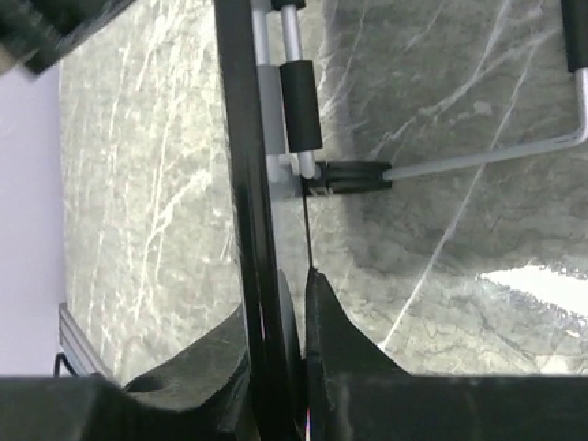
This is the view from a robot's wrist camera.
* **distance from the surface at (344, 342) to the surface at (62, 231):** 0.851 meters
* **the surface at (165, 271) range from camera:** 0.512 meters
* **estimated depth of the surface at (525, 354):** 0.213 meters
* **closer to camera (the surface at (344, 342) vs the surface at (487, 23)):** The surface at (344, 342)
